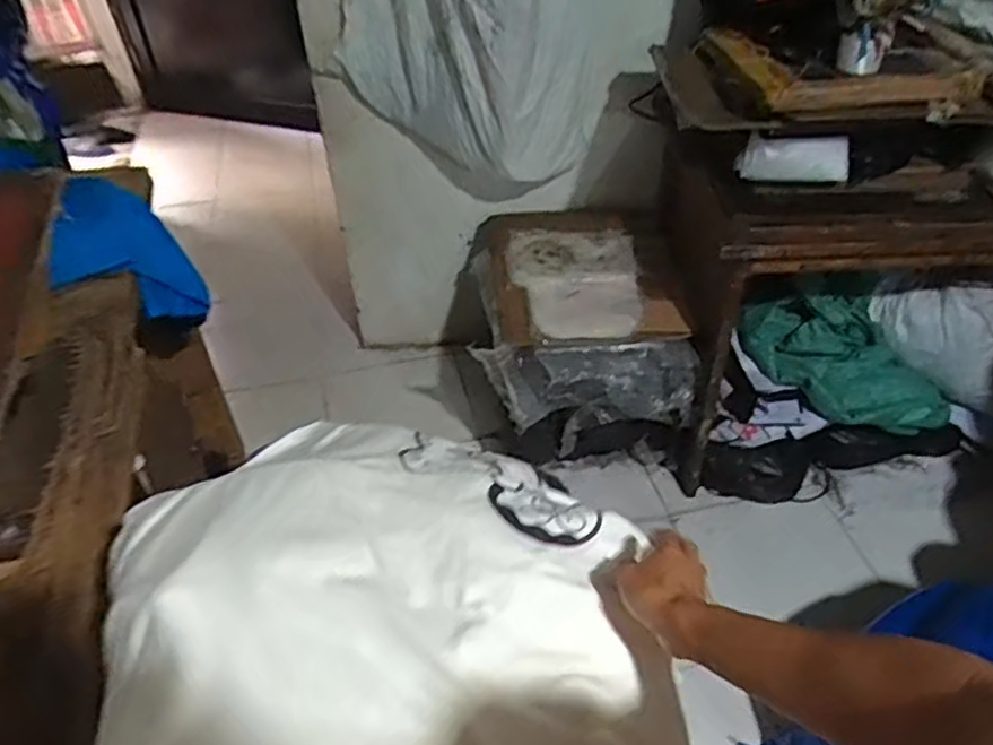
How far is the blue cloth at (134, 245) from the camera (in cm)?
129.6
